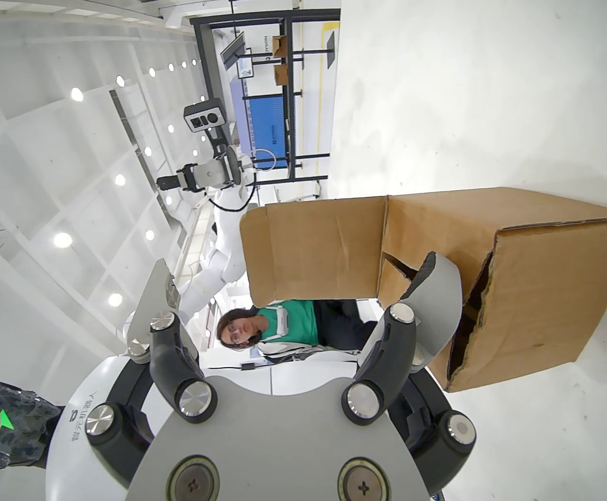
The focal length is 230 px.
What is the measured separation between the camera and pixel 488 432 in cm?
16.2

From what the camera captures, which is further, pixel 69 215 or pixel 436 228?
pixel 69 215

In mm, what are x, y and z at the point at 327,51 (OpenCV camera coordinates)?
(487, -2264, 2485)

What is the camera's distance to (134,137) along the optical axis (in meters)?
4.109

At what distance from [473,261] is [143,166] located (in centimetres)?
529.9

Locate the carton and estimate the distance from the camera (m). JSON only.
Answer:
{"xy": [522, 285], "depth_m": 0.073}

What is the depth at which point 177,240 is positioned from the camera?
4981 millimetres

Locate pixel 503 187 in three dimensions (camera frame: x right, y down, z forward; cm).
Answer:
(13.9, -3.9, 13.2)

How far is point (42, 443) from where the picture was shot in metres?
0.401

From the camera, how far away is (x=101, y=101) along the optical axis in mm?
3455

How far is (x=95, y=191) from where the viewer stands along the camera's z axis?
3381mm

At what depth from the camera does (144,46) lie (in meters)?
4.184

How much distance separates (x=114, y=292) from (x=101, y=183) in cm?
172.9

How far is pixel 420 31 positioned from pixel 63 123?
14.510ft

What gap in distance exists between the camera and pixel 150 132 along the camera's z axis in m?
4.372

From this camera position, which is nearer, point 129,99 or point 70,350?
point 70,350

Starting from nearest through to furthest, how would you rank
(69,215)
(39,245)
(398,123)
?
(398,123)
(39,245)
(69,215)

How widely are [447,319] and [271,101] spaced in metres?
4.492
